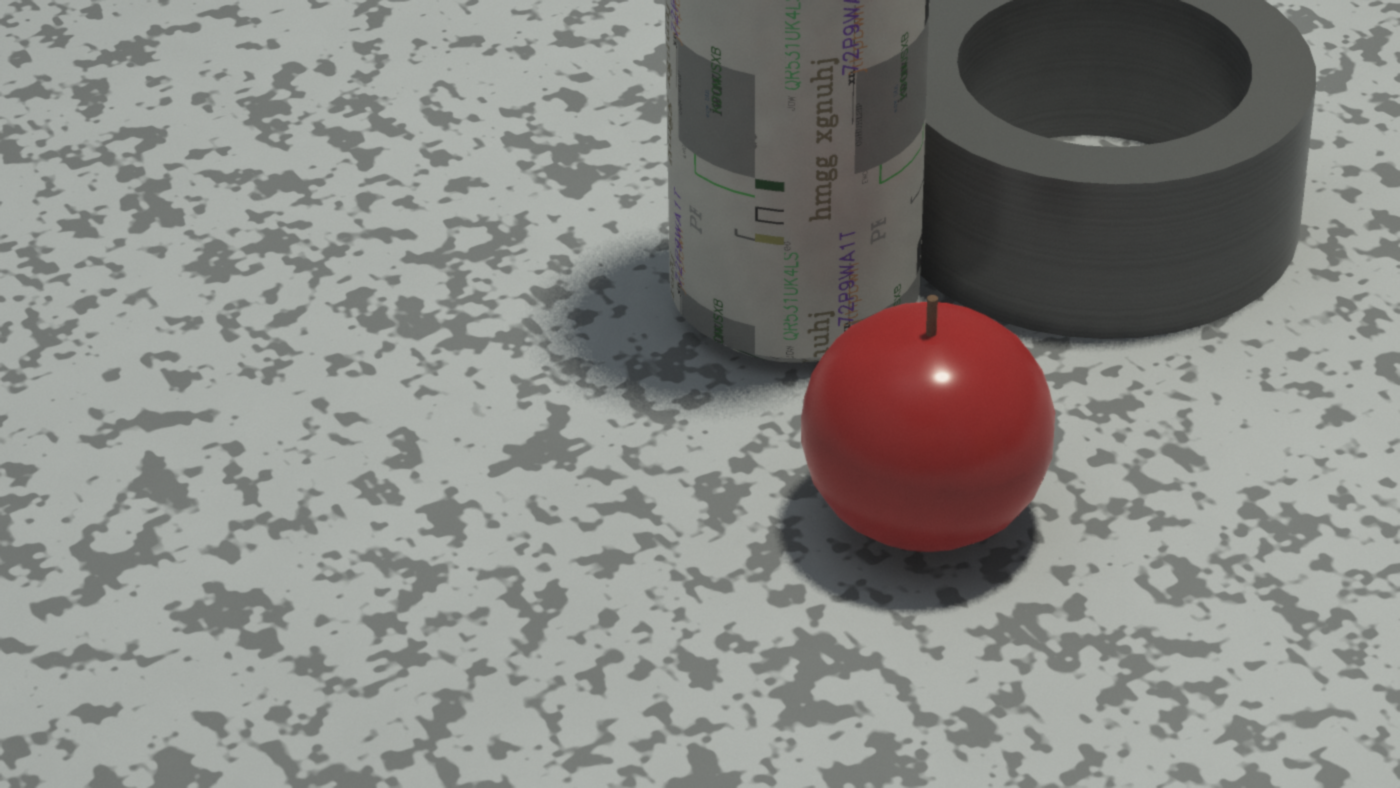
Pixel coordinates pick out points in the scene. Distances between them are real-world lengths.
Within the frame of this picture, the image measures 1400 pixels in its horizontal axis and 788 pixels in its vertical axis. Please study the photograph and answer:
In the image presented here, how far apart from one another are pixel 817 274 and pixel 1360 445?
0.458ft

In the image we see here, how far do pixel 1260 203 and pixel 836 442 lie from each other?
0.150 m

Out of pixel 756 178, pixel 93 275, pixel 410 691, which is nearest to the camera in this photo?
pixel 410 691

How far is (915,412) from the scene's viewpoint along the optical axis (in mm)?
839

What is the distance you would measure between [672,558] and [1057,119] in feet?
0.671

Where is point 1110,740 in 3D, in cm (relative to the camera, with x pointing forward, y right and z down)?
(82.4, 9.2, 7.7)

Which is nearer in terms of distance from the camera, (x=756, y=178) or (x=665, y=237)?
(x=756, y=178)

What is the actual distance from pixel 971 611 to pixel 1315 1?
0.288 metres

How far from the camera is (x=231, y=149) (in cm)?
101.1

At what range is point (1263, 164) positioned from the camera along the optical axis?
92.4cm

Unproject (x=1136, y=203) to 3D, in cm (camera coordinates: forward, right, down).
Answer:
(91.4, 10.8, -4.7)

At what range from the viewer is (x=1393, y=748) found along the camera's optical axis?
0.821m

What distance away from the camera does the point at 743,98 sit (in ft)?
2.888

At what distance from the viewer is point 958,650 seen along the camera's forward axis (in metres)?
0.848

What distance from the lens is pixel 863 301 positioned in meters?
0.919

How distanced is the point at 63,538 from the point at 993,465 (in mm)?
223

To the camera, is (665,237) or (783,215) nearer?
(783,215)

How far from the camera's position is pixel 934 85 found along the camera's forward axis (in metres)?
0.946

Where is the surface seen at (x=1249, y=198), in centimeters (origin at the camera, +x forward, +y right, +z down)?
(92.7, 13.8, -4.9)

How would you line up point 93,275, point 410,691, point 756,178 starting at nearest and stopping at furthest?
point 410,691 → point 756,178 → point 93,275

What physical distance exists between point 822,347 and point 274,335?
14.1cm

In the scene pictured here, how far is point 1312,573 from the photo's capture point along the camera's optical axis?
0.868 meters

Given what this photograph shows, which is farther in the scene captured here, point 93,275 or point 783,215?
point 93,275
